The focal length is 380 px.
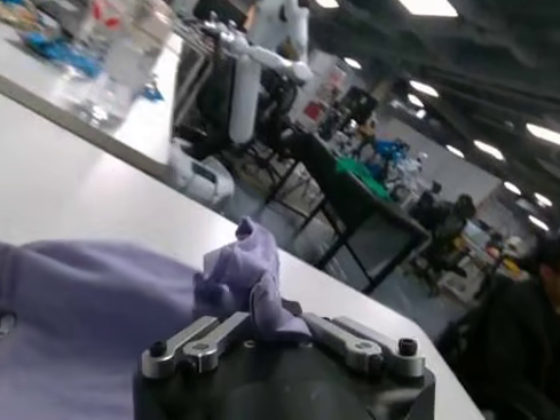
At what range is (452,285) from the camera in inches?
170.85

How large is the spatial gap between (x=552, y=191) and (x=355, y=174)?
479.5 cm

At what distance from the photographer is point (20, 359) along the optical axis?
222mm

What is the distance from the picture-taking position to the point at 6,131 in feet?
1.308

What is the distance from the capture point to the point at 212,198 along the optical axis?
2.244m

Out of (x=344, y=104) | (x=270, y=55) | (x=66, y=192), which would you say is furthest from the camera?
(x=344, y=104)

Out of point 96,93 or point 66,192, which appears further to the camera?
point 96,93

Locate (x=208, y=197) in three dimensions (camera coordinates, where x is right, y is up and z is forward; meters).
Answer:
(-0.430, 0.075, 2.232)

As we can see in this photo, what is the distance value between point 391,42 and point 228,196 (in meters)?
4.658

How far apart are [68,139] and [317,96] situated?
5271 millimetres

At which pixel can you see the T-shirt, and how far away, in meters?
[53,308], 0.248 meters

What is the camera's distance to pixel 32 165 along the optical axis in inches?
15.07

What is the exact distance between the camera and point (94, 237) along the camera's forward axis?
0.359 m

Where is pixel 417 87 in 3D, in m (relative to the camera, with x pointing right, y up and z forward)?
(2.086, 1.871, 5.927)

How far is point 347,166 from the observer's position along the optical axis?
259.2 centimetres

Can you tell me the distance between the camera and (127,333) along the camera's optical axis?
26.8 cm

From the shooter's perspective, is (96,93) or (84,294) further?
(96,93)

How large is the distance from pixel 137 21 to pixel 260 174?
3.370 metres
